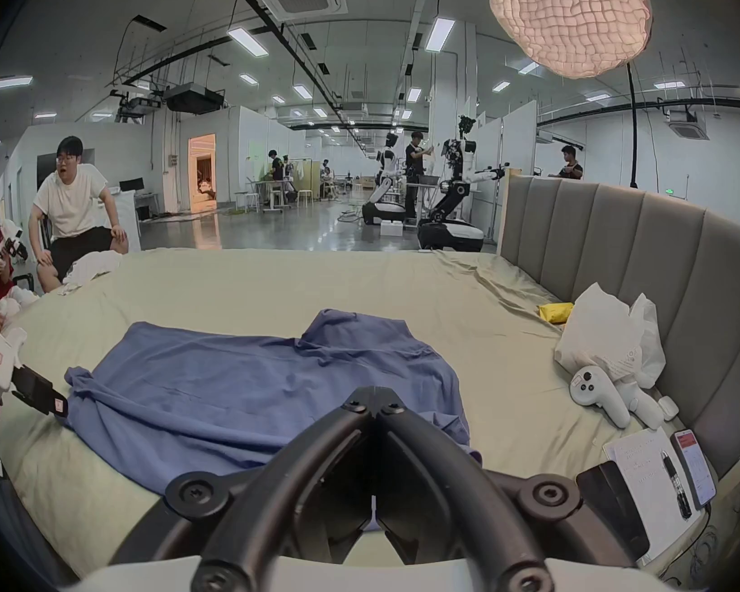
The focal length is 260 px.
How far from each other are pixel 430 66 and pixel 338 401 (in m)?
7.09

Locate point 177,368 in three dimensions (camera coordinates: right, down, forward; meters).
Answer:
(-0.332, 0.131, 0.352)

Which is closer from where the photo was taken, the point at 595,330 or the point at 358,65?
the point at 595,330

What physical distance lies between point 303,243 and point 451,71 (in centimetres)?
514.1

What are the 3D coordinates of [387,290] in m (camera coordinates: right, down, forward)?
(0.045, -0.015, 0.675)

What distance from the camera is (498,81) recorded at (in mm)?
4498

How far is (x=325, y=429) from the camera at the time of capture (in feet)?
0.25

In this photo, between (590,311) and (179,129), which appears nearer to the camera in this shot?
(590,311)

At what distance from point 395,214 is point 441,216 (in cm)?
134.0

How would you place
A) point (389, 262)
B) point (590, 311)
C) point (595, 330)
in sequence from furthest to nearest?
1. point (389, 262)
2. point (590, 311)
3. point (595, 330)

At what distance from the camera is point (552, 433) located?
26.4 centimetres

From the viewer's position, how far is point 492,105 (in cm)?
498.9

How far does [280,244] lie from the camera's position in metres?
3.09

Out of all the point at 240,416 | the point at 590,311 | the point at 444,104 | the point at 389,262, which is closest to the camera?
the point at 240,416

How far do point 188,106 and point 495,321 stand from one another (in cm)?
772.8

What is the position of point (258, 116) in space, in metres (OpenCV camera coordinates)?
(-3.165, -4.882, 5.492)

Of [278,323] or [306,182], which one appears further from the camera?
[306,182]

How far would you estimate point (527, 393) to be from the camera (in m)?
0.34

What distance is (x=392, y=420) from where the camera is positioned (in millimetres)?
83

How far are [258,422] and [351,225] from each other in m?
3.92

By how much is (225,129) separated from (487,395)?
7.59 metres

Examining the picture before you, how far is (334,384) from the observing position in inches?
14.60

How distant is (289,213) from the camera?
490.1cm
